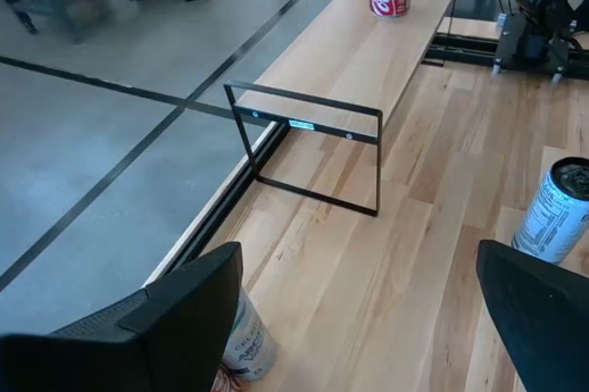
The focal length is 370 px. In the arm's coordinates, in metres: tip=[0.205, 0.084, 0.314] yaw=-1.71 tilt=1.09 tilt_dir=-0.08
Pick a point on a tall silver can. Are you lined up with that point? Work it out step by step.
Tall silver can: pixel (563, 210)
Where the gripper would land if it went straight down: below the picture
Gap right in the picture ≈ 0.190 m
Gap up in the picture ≈ 0.160 m
Picture right, in the arm's axes = (cos(yaw), sin(yaw)) = (cos(-1.71), sin(-1.71)) = (-0.139, -0.990)
Picture up, in the arm's axes = (-sin(yaw), cos(yaw)) = (0.990, -0.139)
Move = gap right × picture right + gap up × picture up = 0.190 × (-0.139, -0.990) + 0.160 × (0.990, -0.139) = (0.132, -0.210) m
New position = tip + move = (0.205, 0.084) + (0.132, -0.210) = (0.337, -0.126) m
Distance to move = √(0.132² + (-0.210)²) = 0.248 m
Lined up (within 0.02 m)? 0.248 ≥ 0.02, so no
